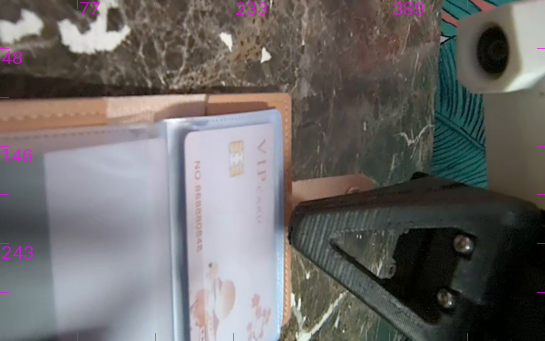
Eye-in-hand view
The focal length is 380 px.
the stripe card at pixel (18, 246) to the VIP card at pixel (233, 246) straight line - 7.7 cm
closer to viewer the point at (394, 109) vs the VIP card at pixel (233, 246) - the VIP card at pixel (233, 246)
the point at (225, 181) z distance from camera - 13.2 cm
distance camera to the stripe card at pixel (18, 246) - 7.3 cm
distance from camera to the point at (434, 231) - 17.2 cm
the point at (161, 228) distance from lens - 10.8 cm
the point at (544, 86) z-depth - 16.1 cm
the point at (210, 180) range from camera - 12.5 cm
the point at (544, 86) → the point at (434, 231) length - 6.6 cm
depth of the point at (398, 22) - 35.7 cm
